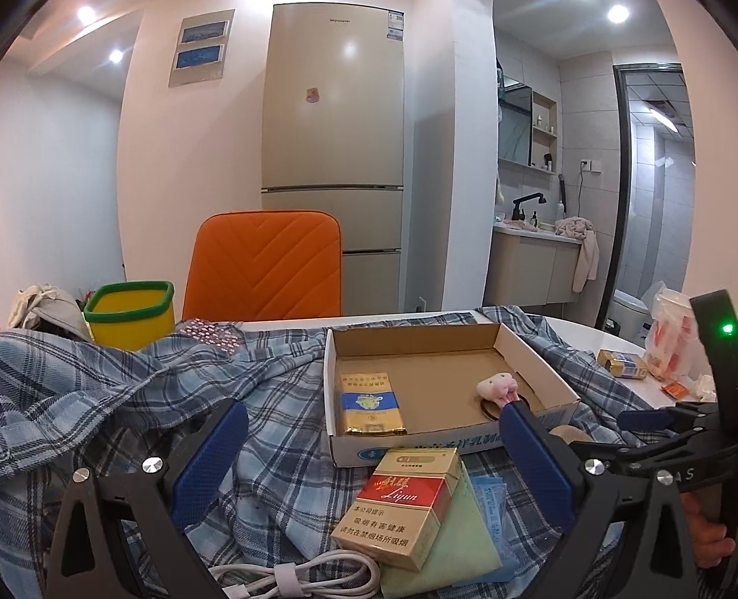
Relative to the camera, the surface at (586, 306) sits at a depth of 169 cm.
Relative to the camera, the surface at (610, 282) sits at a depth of 153 cm.
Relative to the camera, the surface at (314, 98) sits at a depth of 88 cm.
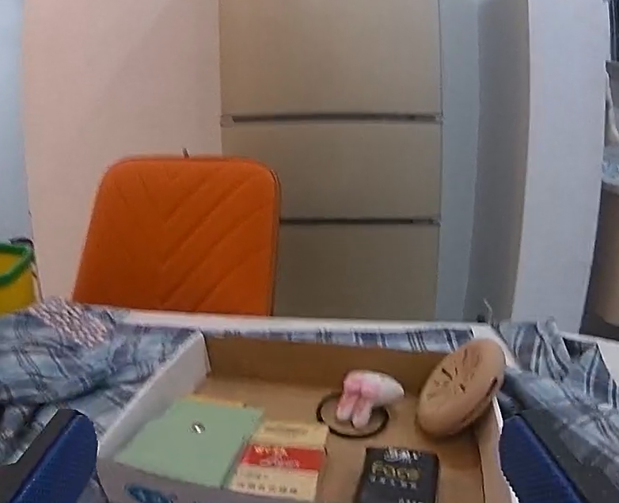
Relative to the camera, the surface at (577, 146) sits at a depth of 115 cm.
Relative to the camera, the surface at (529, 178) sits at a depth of 118 cm.
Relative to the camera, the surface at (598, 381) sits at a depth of 38 cm.
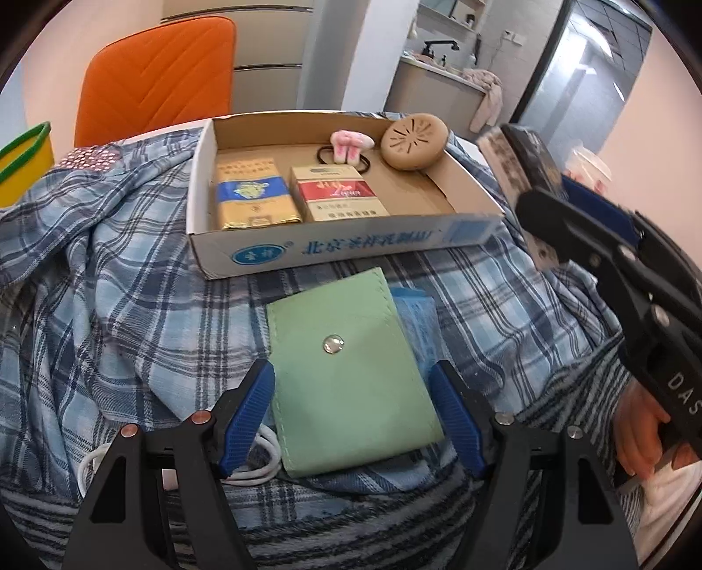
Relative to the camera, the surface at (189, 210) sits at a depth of 13 cm.
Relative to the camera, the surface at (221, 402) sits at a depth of 8 cm.
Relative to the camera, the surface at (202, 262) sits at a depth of 14 cm.
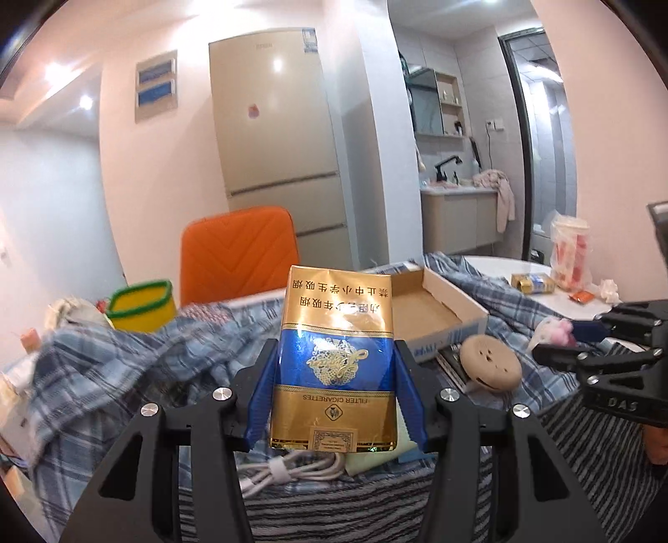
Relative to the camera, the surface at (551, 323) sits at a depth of 15 cm.
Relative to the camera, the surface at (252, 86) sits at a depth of 85 cm.
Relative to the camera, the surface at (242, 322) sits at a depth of 43 cm.
